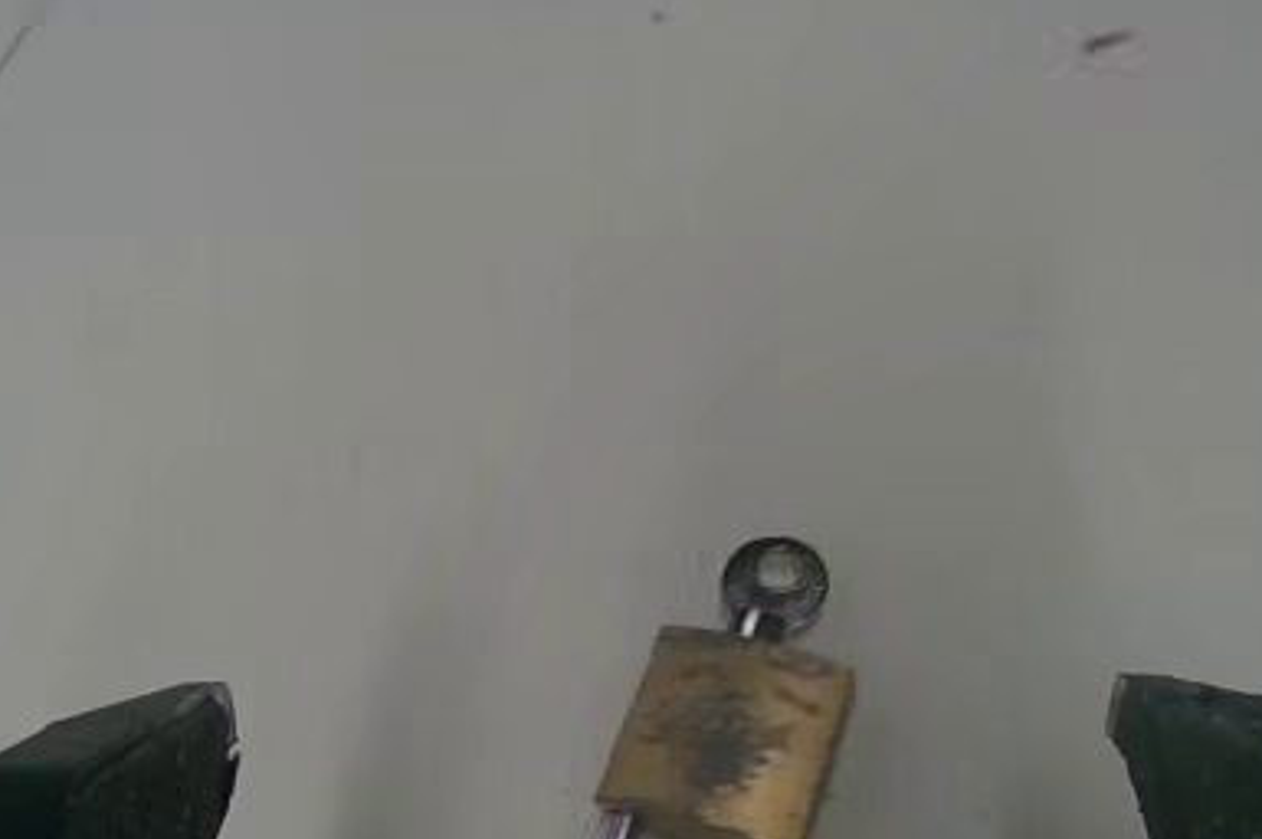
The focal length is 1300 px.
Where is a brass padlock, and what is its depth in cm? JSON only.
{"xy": [726, 742], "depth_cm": 14.4}
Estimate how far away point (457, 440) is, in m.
0.19
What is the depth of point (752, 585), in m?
0.16
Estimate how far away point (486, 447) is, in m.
0.19
